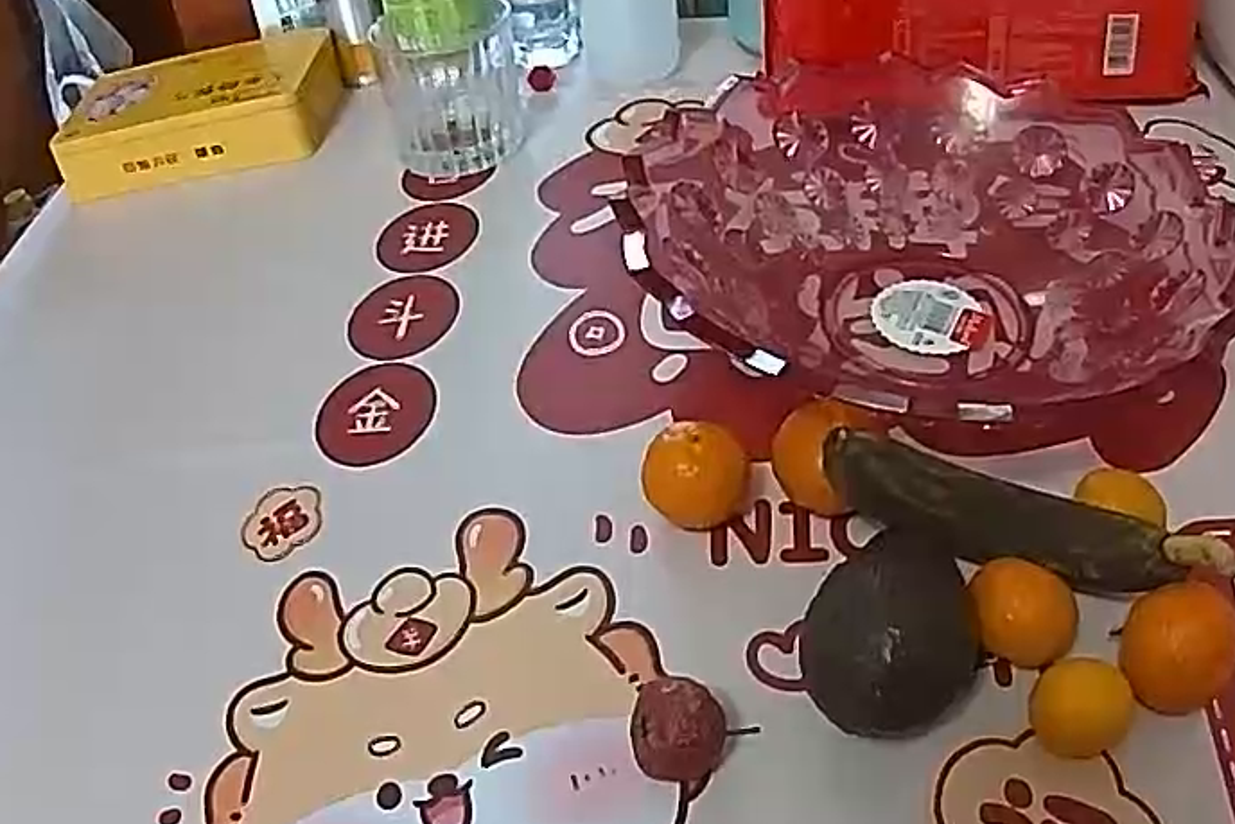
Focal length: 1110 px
Depth-wise, of the yellow tissue box seen at x=234, y=106 and the avocado seen at x=893, y=632, the nearer is the avocado.
As the crow flies, the avocado seen at x=893, y=632 to the yellow tissue box seen at x=234, y=106 is 52.0 centimetres.
From the image, the width of the avocado seen at x=893, y=632 is estimated at 5.7 centimetres.
